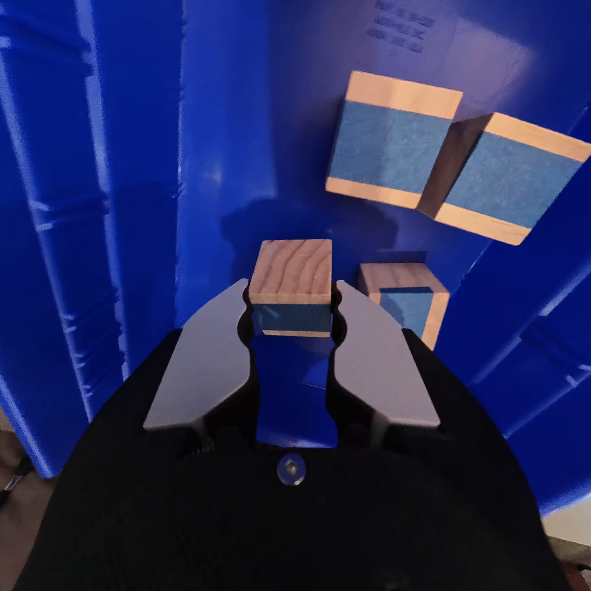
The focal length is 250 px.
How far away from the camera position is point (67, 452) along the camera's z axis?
5.24 inches

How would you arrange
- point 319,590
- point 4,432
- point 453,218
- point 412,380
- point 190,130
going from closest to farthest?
1. point 319,590
2. point 412,380
3. point 453,218
4. point 190,130
5. point 4,432

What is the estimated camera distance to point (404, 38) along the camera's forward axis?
10.5 cm

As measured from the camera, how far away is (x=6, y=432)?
1.071ft

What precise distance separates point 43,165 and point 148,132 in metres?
0.048

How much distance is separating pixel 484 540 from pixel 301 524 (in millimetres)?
30

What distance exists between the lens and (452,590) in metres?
0.037

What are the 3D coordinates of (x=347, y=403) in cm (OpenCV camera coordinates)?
(1.5, 3.0, 6.9)

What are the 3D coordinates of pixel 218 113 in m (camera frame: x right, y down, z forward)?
(-0.039, -0.092, 0.125)

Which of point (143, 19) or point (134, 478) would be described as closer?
point (134, 478)

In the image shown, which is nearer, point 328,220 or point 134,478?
point 134,478

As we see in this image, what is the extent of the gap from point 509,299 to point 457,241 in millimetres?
42

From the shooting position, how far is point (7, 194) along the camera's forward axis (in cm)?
7.2

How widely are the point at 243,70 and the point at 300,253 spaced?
0.089 metres

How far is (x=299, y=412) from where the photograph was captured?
19.8 cm

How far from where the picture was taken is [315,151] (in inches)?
5.10

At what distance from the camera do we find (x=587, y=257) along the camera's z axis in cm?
9.8

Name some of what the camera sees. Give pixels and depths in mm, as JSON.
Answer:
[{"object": "blue bin", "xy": [223, 128], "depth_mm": 128}, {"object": "wooden cube", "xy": [291, 287], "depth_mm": 114}]
